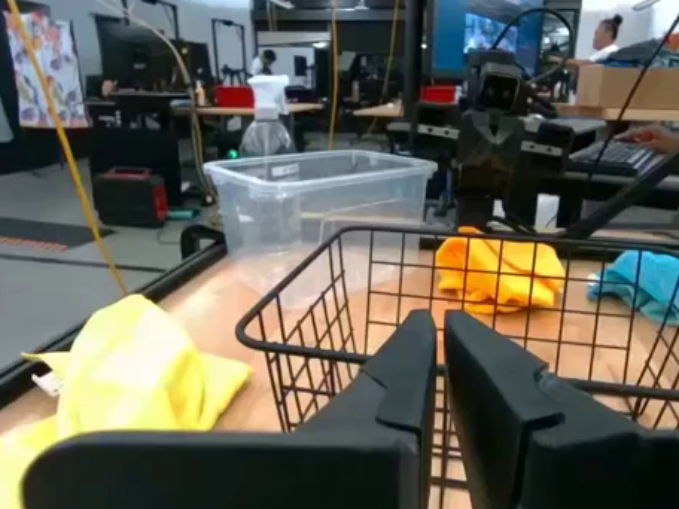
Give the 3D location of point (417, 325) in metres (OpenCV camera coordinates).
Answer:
(0.016, 0.014, 0.095)

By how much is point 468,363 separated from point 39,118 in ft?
22.49

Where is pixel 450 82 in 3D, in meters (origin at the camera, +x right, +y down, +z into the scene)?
(0.297, -0.459, 1.261)

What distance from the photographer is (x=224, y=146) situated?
4808 millimetres

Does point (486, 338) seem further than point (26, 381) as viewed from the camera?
No

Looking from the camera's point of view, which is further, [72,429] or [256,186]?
[256,186]

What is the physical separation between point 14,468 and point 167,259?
318.7 cm

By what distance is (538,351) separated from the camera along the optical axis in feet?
1.50

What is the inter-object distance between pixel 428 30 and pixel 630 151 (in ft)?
1.94

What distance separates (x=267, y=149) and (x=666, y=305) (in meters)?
0.56

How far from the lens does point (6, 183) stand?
5593 mm

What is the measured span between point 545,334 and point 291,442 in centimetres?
51.1

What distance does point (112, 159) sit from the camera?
434.4 centimetres

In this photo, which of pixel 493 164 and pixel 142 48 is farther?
pixel 142 48

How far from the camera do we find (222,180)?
56.7 cm

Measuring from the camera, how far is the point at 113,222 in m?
4.10

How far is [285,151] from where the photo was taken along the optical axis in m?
0.74

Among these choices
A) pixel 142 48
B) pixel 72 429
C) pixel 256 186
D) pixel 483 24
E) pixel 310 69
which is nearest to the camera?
pixel 72 429

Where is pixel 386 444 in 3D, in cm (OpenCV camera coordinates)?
(0.4, 1.4, 3.6)

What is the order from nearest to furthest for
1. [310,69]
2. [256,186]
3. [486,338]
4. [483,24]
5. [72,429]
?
[486,338], [72,429], [256,186], [483,24], [310,69]

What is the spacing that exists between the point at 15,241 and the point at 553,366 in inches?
161.62

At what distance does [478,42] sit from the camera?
1.31 meters

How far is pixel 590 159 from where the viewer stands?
1.04m
